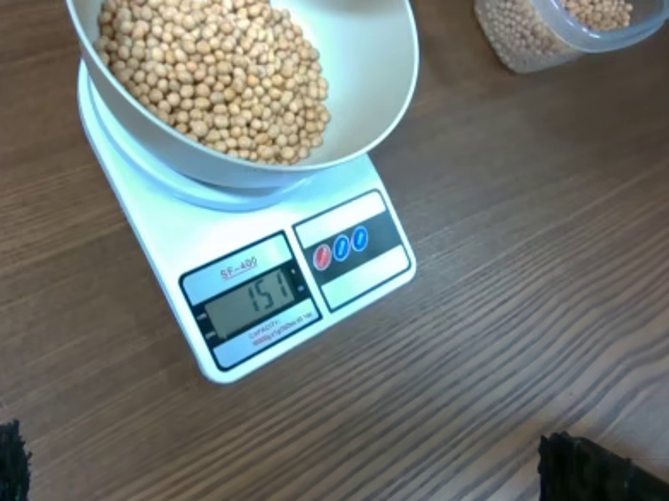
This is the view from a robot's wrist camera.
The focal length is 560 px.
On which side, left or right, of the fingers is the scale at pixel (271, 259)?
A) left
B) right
A
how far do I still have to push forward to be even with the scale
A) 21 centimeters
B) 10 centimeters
A
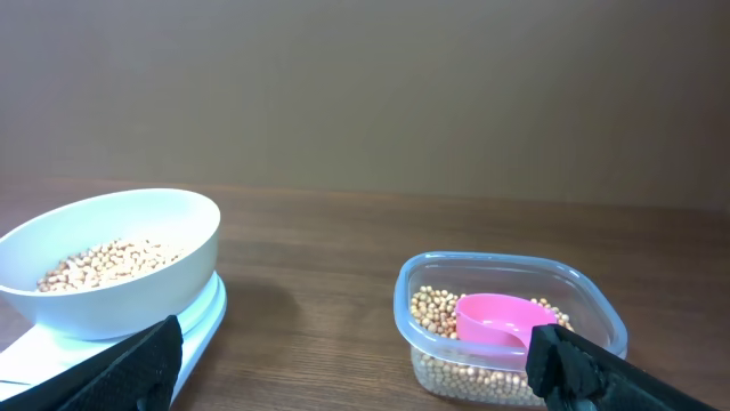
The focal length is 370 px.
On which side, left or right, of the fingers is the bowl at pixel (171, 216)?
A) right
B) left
B
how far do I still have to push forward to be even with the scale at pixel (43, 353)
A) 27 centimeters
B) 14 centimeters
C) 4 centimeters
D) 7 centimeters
B
